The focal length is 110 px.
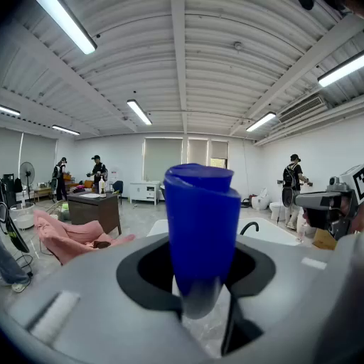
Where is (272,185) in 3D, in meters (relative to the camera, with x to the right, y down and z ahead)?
(3.483, 0.138, 3.275)

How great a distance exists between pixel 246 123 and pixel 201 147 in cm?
198.3

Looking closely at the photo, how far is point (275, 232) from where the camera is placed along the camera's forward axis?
2.910 ft

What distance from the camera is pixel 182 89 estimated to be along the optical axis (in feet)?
5.574

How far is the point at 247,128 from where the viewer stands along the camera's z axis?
2.805 metres

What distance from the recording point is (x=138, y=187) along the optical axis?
3.774m

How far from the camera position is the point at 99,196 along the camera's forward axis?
153.8 cm

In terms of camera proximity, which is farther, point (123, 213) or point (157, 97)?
point (123, 213)

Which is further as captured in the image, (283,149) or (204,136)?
(204,136)

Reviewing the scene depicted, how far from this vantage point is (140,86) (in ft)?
5.781

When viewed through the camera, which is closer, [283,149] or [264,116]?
[264,116]

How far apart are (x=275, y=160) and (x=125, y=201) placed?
6.062 meters

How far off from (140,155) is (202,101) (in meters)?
3.050

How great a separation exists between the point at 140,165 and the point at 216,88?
3670 mm

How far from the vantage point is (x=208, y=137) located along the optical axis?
417.3cm

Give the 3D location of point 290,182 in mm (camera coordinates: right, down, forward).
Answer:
(2608, 19, 1830)

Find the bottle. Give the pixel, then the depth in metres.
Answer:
(199, 220), 0.060 metres

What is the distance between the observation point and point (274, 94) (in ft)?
3.949
